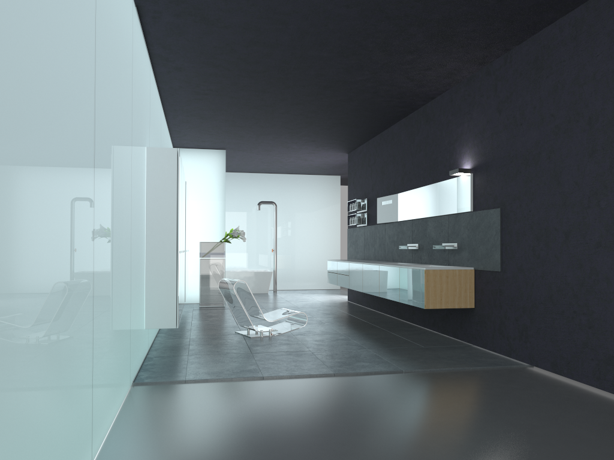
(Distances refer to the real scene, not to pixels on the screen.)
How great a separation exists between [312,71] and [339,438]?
517cm

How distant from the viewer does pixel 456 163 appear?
791cm

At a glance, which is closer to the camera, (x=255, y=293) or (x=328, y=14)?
(x=328, y=14)

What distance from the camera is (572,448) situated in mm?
3619

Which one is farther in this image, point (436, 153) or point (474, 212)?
point (436, 153)

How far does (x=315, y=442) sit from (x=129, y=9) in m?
4.11

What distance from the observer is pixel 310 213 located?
17.4 meters

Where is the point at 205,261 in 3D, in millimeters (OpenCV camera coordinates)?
(-2313, 455, 12172)

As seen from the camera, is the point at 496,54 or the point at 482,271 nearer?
the point at 496,54

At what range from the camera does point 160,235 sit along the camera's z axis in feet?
21.3

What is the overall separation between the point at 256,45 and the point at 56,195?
14.9ft

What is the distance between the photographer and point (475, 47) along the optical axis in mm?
6452

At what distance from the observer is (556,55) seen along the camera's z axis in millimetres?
5685

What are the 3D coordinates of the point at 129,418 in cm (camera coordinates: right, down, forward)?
(-141, 141, 423)

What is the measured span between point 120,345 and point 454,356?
162 inches

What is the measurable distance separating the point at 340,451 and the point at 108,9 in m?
3.48

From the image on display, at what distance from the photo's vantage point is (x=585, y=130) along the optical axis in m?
5.26

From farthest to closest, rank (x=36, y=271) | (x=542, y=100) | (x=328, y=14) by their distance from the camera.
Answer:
(x=542, y=100) → (x=328, y=14) → (x=36, y=271)

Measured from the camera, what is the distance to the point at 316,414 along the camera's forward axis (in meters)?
4.34

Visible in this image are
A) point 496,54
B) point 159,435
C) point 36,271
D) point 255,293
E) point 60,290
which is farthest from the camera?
point 255,293

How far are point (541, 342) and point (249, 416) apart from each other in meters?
3.48

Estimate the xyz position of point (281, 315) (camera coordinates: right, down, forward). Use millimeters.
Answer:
(-400, 1168, 8339)

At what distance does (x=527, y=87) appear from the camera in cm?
618
